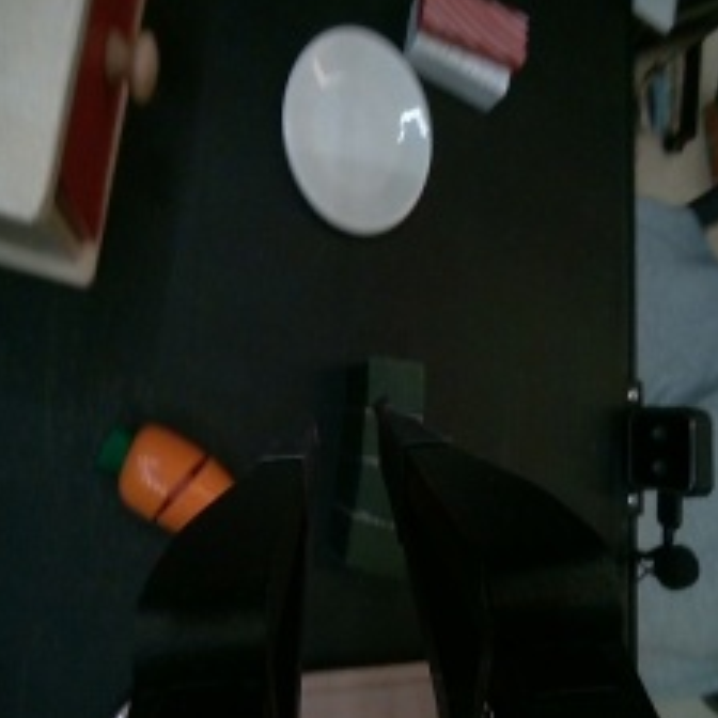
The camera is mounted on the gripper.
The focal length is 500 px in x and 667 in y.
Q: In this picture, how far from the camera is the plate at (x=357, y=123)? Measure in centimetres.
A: 33.7 centimetres
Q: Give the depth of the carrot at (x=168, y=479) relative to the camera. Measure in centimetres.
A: 25.9 centimetres
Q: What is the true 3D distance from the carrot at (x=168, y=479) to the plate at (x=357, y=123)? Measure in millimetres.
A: 208 millimetres
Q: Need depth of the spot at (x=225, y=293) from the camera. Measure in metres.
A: 0.305 metres
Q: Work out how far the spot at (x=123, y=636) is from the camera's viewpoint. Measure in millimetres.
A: 275 millimetres
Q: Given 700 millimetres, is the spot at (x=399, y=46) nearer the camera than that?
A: yes
